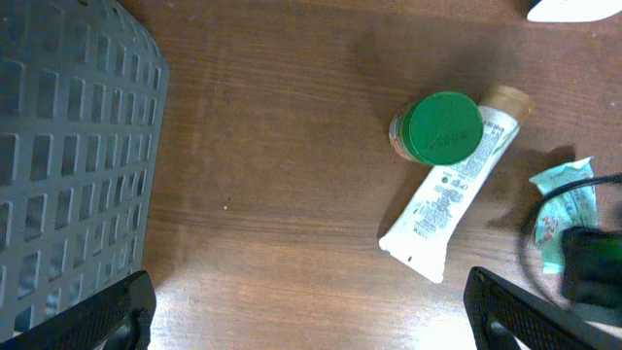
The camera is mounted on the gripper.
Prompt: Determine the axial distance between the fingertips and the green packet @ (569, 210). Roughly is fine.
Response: 20 centimeters

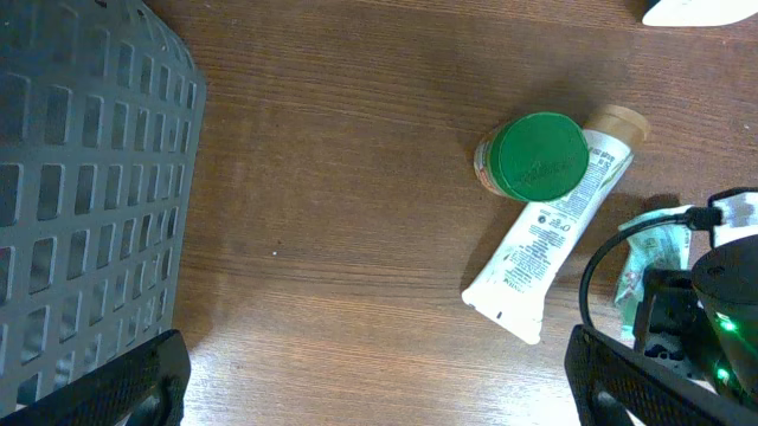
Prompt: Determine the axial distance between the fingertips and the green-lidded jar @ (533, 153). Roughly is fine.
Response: 20 centimeters

